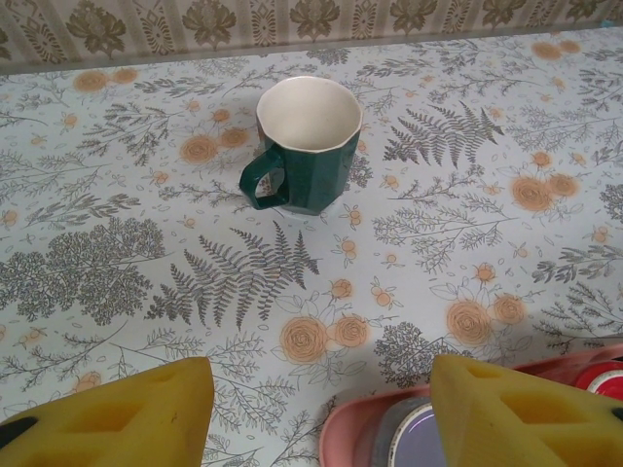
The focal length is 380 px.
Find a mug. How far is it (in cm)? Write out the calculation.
Pixel: (308, 116)
Opposite edges: (287, 208), (318, 78)
Apparent span = sqrt((318 - 287)^2 + (208 - 78)^2) = 134 px
Actual span ≈ 11.6 cm
Depth = focal length * actual span / apparent span = 380 * 11.6 / 134 = 32.9 cm
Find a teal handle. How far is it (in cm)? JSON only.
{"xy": [271, 161], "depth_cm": 28.8}
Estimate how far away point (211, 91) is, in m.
0.46
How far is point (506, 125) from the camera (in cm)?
45.8
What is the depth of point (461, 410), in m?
0.07
